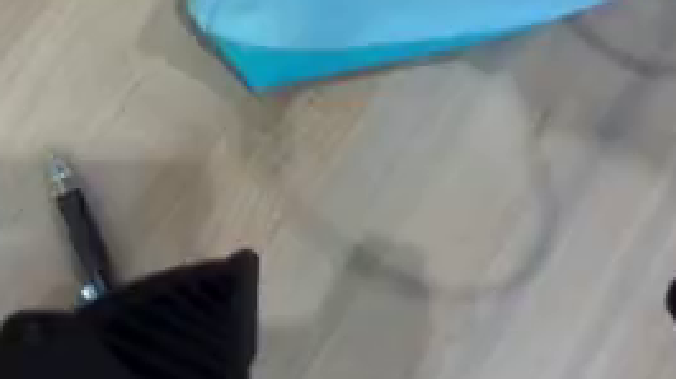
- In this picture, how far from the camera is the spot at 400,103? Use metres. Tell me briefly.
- In this image, the depth of the spot at 400,103 is roughly 0.432m.
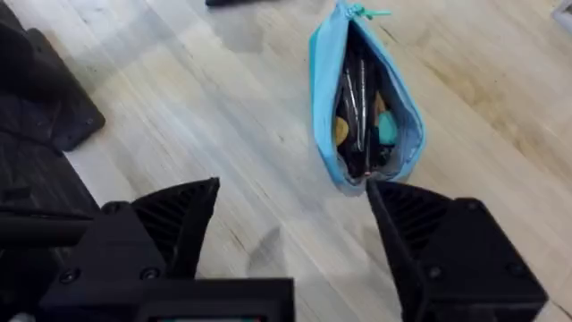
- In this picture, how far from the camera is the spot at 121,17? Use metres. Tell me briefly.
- In this image, the depth of the spot at 121,17 is roughly 0.496m.
